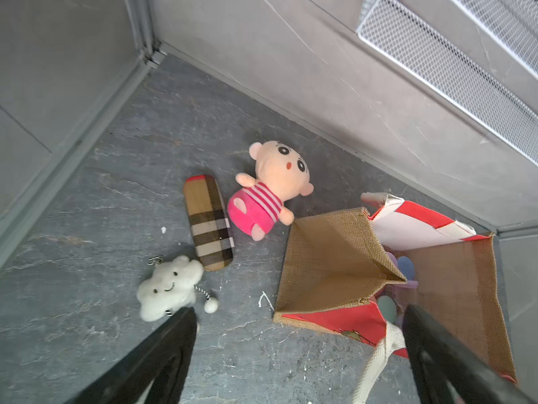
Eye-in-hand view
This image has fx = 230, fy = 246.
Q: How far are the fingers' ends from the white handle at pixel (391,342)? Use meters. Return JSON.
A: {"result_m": 0.187}
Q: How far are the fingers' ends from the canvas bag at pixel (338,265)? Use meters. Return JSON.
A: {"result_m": 0.281}
